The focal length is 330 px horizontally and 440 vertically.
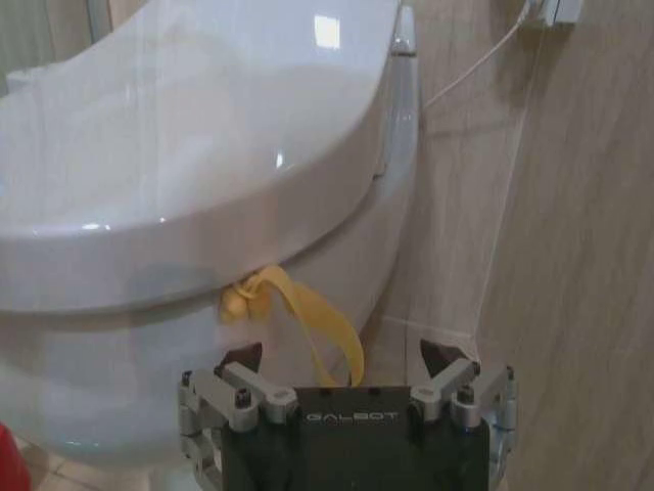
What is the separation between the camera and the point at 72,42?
80.1 cm

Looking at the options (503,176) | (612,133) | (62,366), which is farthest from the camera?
(503,176)

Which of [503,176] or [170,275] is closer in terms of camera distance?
[170,275]

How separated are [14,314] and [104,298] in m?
0.047

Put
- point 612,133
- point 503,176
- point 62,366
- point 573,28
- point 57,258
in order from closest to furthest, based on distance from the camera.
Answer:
point 57,258 < point 62,366 < point 612,133 < point 573,28 < point 503,176

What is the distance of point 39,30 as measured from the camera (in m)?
0.755

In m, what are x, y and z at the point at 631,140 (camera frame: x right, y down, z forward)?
(0.334, -0.090, 0.365)

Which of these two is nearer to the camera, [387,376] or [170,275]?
[170,275]

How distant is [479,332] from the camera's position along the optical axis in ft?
2.389

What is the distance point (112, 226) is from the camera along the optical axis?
0.166 metres

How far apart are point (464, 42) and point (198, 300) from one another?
2.148 ft

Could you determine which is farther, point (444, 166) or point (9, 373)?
point (444, 166)

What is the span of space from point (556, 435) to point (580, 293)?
0.138 m

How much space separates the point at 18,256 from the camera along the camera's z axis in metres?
0.159

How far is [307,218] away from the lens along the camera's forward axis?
230 mm

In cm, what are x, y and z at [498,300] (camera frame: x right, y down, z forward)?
(35.2, 8.0, 69.0)

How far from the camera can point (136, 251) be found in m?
0.172

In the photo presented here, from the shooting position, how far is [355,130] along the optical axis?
0.852 feet

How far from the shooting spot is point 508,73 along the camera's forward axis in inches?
24.69

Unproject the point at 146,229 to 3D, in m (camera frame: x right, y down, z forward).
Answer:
(-0.095, -0.008, 0.171)

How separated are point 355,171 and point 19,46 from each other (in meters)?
0.894

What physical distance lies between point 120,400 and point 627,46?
0.584 m

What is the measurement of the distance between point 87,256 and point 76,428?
0.304 ft
